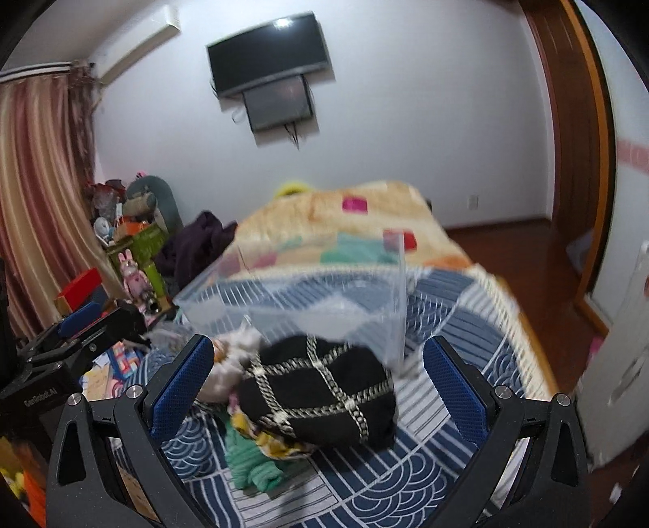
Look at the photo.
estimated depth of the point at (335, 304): 1.1 feet
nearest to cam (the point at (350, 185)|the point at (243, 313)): the point at (243, 313)
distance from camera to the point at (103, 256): 4.4 feet
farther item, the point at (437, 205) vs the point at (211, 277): the point at (437, 205)
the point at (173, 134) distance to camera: 4.6 feet
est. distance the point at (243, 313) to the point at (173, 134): 6.0 feet
